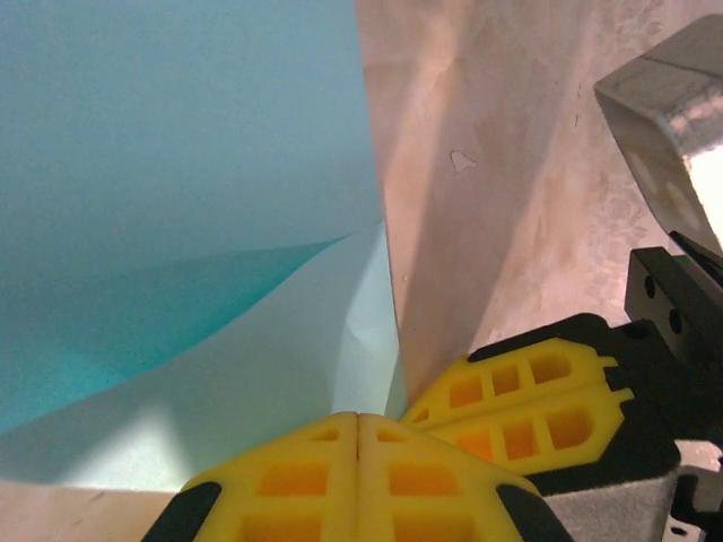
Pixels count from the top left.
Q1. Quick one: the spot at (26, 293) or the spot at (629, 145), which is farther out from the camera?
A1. spot at (629, 145)

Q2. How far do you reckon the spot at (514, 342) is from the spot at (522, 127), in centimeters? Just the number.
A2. 9.0

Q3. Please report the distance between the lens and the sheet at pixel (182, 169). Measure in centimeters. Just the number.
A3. 7.5

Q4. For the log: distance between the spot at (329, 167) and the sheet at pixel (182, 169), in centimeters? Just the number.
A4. 3.5

